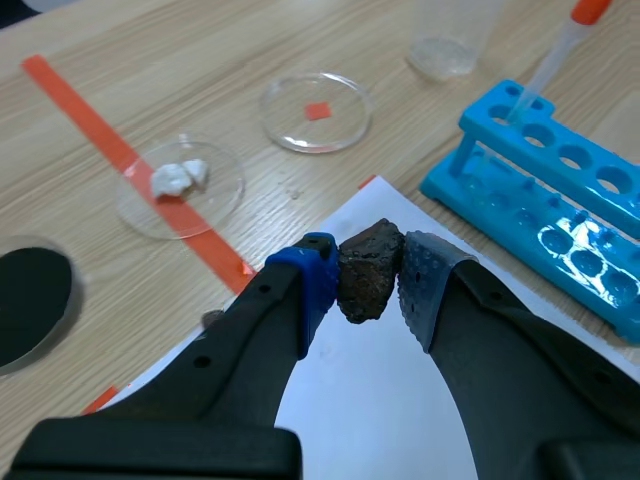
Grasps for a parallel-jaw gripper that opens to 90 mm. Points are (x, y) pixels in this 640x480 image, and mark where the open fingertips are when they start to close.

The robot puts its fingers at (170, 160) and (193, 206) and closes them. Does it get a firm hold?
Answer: Yes

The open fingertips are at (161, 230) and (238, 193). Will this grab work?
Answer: No

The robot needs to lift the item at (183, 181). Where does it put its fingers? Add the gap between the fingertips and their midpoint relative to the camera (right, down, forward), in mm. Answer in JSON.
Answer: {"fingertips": [[164, 156], [200, 211]], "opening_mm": 62, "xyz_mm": [-103, -47, 284]}

